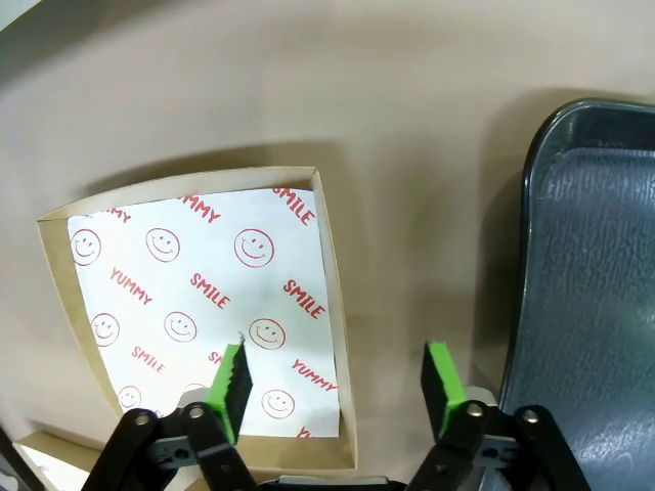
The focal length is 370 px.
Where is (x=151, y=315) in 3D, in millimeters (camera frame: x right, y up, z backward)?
(-91, -31, -171)

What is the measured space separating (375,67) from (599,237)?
0.397ft

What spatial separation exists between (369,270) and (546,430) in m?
0.093

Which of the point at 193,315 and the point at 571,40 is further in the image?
the point at 193,315

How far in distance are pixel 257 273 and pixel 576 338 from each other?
0.157 m

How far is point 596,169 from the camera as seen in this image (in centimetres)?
12.6

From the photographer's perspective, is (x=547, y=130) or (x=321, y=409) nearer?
(x=547, y=130)

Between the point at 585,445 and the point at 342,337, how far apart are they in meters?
0.188

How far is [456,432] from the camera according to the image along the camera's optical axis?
82mm

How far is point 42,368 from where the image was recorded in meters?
0.207

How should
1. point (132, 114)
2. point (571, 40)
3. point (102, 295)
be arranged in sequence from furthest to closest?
point (102, 295)
point (132, 114)
point (571, 40)

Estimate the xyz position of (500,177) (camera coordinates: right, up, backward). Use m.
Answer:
(0.065, 0.030, -0.132)

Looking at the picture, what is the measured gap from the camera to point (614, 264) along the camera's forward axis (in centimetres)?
13.9

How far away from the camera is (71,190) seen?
15.2 cm

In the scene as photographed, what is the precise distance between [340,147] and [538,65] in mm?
85

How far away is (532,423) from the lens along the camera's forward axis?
81 mm

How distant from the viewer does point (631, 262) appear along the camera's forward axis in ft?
0.451

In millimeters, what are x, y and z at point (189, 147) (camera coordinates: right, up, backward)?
(-58, 43, -140)

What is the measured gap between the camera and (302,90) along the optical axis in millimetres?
128

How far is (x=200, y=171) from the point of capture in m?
0.144

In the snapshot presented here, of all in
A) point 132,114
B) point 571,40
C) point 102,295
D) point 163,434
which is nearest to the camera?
point 163,434

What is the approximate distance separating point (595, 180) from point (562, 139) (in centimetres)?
3.4

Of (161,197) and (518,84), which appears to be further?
(161,197)
